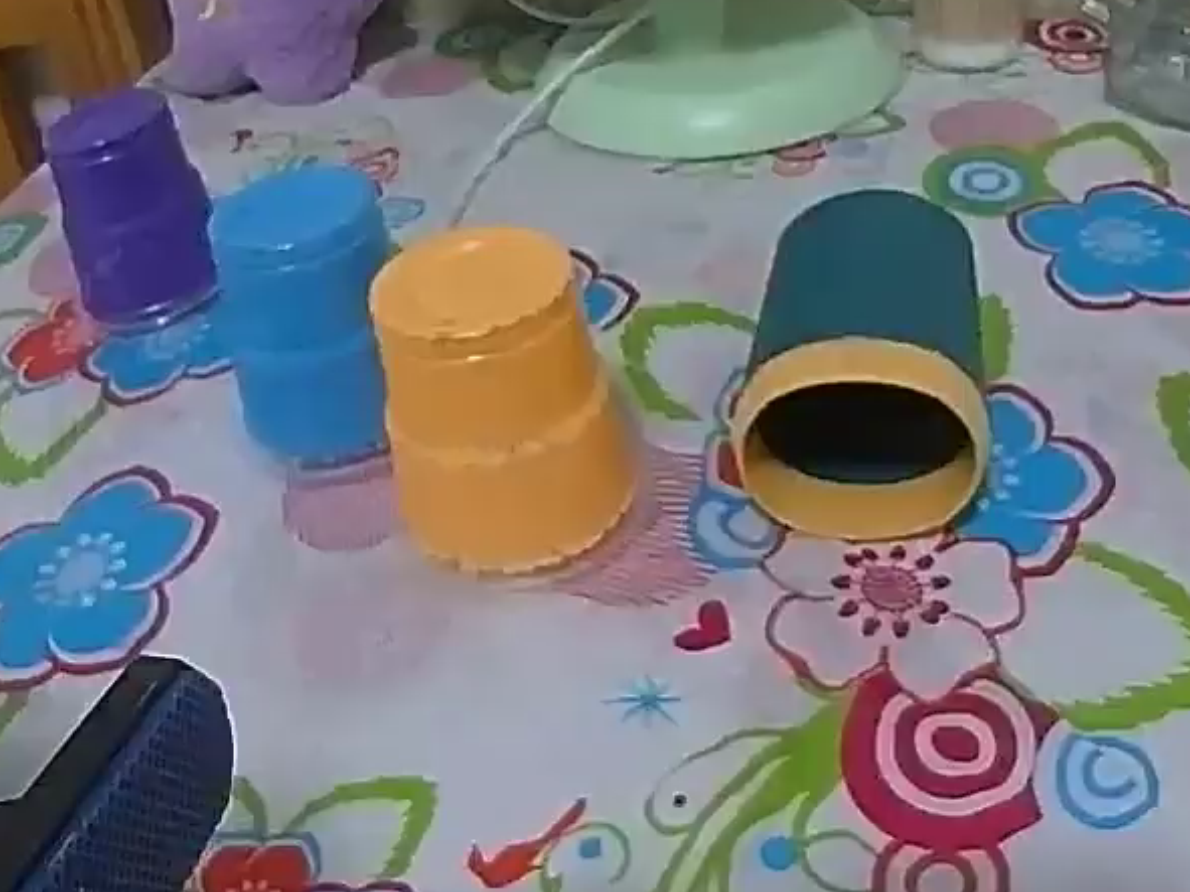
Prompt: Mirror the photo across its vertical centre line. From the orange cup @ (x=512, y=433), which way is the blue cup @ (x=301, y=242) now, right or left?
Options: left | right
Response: right

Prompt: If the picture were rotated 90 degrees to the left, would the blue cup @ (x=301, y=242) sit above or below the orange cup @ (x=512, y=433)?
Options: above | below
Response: below

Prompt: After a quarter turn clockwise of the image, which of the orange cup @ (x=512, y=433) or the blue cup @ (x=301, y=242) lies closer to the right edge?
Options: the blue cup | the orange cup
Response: the blue cup

